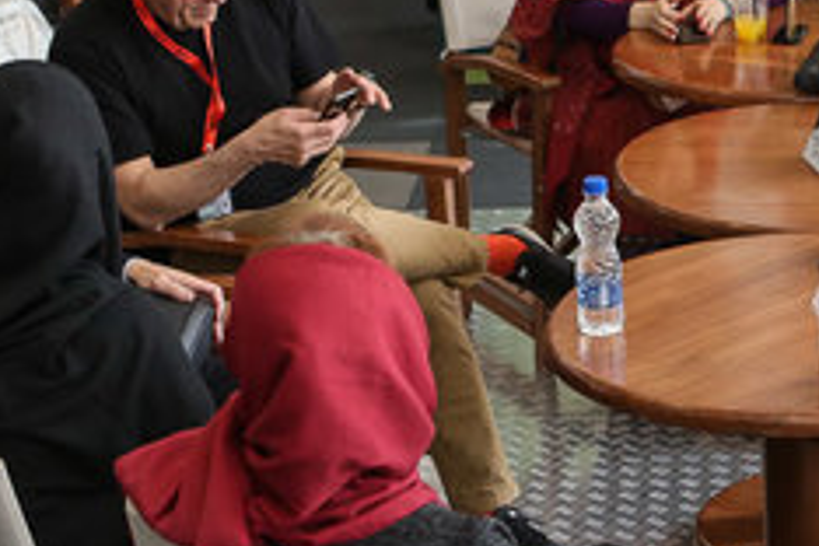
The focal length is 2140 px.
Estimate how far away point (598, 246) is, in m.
3.375
